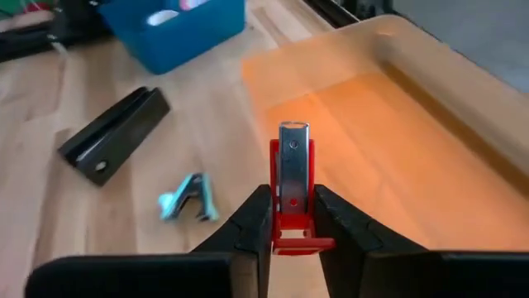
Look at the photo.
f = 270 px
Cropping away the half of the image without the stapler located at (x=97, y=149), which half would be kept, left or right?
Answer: left
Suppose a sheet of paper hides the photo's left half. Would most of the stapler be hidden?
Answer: yes
